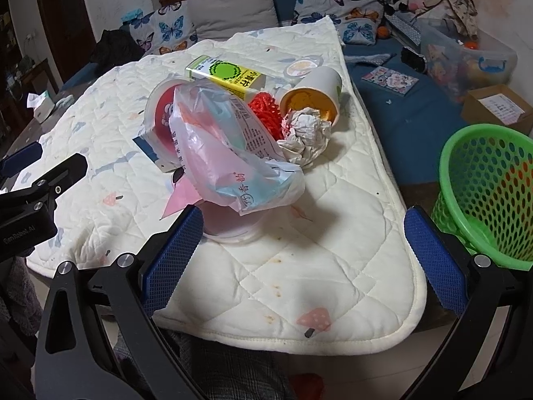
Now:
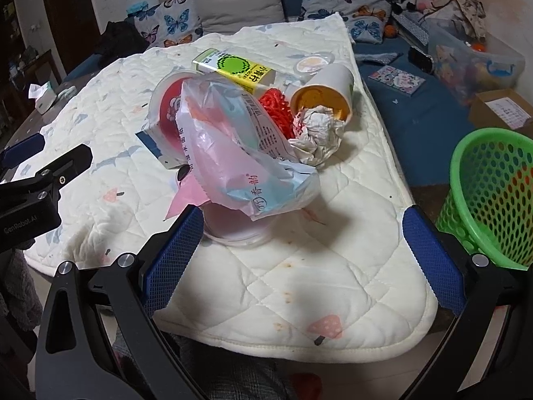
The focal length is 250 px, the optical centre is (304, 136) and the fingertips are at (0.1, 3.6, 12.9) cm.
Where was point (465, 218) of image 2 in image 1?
[453, 211]
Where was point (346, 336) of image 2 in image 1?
[335, 328]
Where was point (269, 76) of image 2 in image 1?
[260, 81]
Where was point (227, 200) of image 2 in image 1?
[216, 197]
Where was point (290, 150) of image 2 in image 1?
[279, 151]
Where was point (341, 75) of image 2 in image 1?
[328, 77]
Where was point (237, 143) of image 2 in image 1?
[226, 145]
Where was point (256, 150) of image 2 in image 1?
[243, 150]
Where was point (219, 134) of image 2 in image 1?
[209, 136]
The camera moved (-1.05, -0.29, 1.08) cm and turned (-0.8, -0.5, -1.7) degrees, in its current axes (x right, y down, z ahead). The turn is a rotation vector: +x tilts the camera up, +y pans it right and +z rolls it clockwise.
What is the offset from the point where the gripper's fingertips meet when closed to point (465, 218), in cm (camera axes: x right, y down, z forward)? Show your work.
Same point in image 1: (453, 211)
Lens distortion: too large to triangulate
Estimated depth ≈ 23.3 cm
Right of the camera ≈ 18.6 cm
Down from the camera ≈ 9.4 cm
From the fingertips = (right, down, depth) − fingertips = (18.6, 9.4, 23.3) − (0.1, 3.6, 12.9) = (18.5, 5.8, 10.4) cm
If I closed now, would that point be between the fingertips? no
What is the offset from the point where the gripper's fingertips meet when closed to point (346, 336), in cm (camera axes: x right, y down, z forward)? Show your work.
Same point in image 1: (335, 328)
Lens distortion: too large to triangulate
Estimated depth ≈ 14.0 cm
Right of the camera ≈ 3.2 cm
Down from the camera ≈ 14.8 cm
From the fingertips = (right, down, depth) − fingertips = (3.2, 14.8, 14.0) − (0.1, 3.6, 12.9) = (3.1, 11.2, 1.1) cm
If I closed now, would that point be between the fingertips? no
